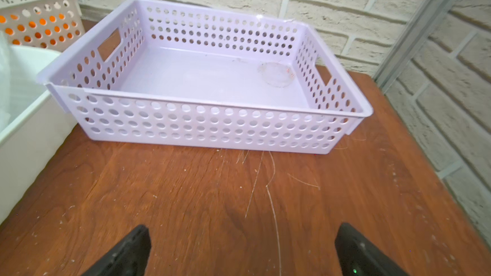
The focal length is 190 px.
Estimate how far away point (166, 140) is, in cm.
21.2
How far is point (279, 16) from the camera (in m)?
0.397
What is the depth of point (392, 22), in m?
0.393
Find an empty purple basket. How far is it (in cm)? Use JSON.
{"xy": [210, 130], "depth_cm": 20.0}
